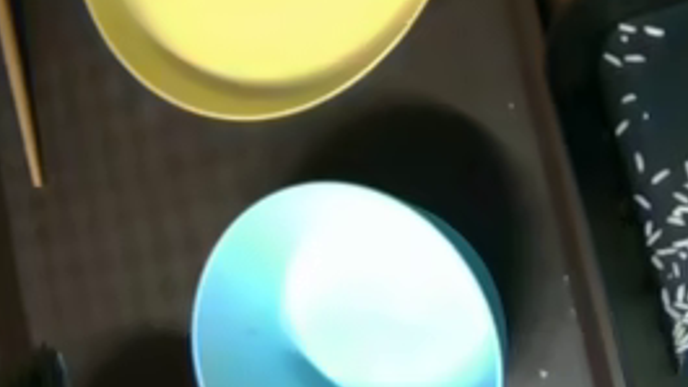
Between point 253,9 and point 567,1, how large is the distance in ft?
0.435

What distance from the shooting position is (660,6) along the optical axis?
280 mm

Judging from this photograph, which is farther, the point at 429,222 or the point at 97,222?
the point at 97,222

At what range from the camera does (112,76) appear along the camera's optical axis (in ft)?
1.286

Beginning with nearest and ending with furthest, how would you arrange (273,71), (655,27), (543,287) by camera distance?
(655,27)
(543,287)
(273,71)

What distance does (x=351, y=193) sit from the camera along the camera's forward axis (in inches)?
12.03

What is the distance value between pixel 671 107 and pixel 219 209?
0.190m

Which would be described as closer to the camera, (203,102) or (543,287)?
(543,287)

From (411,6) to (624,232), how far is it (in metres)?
0.112

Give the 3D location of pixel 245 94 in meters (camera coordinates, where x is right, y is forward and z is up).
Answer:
(-0.041, 0.354, 0.042)

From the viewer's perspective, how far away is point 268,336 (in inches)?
13.59

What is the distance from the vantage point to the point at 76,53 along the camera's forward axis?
1.316ft

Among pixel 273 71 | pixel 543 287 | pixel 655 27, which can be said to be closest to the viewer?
pixel 655 27

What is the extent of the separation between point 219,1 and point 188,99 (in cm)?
4.5

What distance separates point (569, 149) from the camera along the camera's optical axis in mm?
285

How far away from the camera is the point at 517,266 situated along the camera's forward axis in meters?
0.313

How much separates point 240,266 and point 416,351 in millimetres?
75

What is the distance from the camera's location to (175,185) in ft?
1.249

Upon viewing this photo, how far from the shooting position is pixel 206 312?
12.82 inches

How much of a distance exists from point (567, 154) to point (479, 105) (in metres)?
0.044

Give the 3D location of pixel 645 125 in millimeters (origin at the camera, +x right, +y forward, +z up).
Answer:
(104, 288, 23)

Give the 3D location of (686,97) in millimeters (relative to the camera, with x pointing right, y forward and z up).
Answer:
(116, 280, 32)

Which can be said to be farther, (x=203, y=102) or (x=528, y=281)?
(x=203, y=102)
